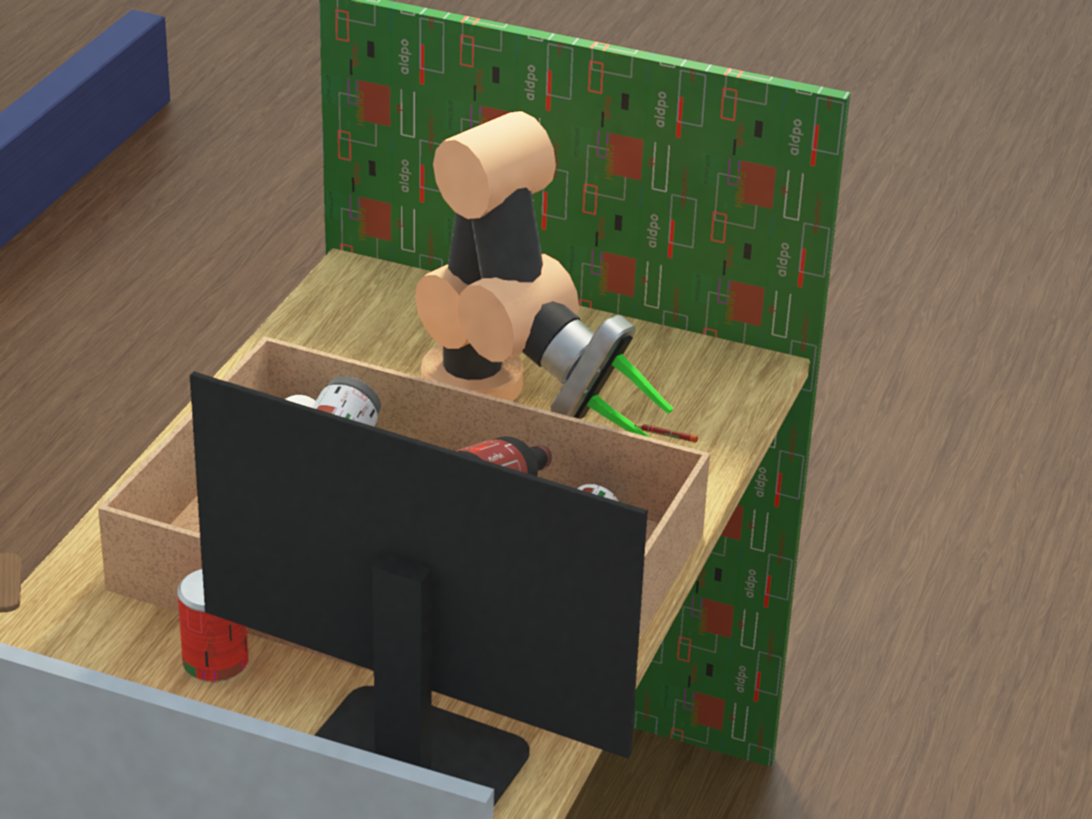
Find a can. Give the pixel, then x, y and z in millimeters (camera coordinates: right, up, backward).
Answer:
(208, 636), at (-371, -250, -2645)

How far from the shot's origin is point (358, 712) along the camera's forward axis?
2.638 meters

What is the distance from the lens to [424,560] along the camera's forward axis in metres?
2.418

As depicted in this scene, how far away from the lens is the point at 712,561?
3.517 m

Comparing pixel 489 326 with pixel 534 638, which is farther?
pixel 489 326

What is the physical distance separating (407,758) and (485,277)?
27.18 inches

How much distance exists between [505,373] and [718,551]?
1.735 ft

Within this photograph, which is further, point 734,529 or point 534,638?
point 734,529

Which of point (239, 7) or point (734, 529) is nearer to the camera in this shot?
point (734, 529)

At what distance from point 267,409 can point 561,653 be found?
0.382 metres

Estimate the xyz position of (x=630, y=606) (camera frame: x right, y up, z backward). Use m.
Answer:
(0.081, -0.191, -2.328)

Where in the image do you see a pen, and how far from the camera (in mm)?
(668, 432), 2925 mm

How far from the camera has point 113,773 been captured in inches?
94.54

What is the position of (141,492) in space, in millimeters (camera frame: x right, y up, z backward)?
(-475, -98, -2825)

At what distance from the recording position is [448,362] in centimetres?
314.3

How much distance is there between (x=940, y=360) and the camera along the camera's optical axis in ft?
15.234

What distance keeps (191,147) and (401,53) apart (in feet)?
6.843

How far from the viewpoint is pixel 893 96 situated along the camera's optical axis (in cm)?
555.8

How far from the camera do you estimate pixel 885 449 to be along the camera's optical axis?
439.4cm
